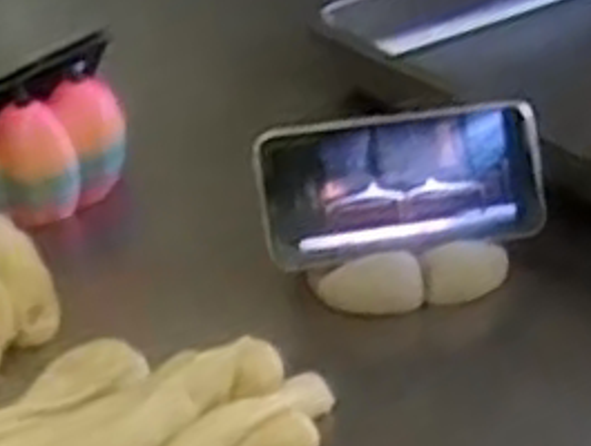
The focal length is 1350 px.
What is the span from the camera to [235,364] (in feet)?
2.06

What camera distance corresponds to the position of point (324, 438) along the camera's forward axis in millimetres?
643

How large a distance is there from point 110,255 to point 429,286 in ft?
0.72

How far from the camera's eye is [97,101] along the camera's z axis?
809 millimetres

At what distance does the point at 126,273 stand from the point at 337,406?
0.764ft

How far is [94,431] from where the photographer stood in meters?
0.59

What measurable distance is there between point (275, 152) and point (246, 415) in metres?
0.18

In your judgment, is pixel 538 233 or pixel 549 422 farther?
pixel 538 233

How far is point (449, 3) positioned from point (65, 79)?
351mm

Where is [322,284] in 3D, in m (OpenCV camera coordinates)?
(0.014, 0.033, 0.731)

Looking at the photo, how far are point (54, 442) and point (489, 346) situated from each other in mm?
232

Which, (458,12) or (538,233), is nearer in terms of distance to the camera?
(538,233)

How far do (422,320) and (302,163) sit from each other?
0.11 metres

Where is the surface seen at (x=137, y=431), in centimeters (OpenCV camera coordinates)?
(-7.0, 9.2, 59.8)

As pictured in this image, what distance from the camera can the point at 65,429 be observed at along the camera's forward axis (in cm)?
59.1

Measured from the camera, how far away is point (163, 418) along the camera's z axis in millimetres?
603

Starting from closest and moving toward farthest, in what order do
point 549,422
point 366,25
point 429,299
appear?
point 549,422 → point 429,299 → point 366,25

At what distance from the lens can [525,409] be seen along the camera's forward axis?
625 mm

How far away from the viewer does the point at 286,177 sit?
2.402ft

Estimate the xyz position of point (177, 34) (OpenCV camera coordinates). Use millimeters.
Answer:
(-174, -278, 2036)

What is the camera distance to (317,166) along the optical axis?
73.5 centimetres

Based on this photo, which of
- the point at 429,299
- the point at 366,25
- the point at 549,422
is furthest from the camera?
the point at 366,25
